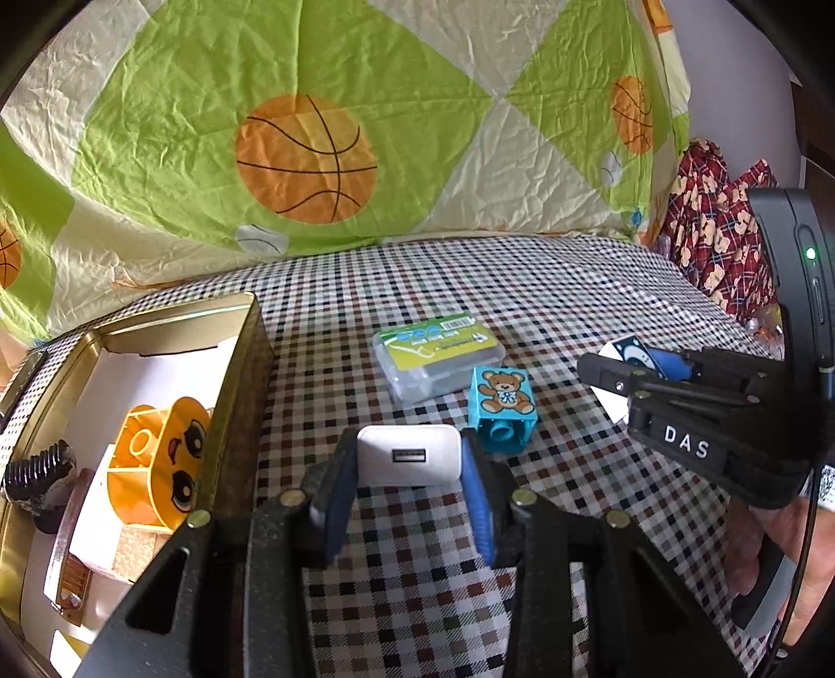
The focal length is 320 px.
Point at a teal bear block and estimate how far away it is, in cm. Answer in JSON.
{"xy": [502, 411], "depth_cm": 15.1}
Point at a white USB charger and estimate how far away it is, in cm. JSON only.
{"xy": [408, 454], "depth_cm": 10.9}
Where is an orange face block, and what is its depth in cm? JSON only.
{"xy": [156, 472], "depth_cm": 8.0}
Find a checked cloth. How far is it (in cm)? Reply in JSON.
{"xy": [522, 292], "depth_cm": 31.0}
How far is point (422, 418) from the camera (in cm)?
18.7
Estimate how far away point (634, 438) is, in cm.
9.9
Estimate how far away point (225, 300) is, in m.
0.205
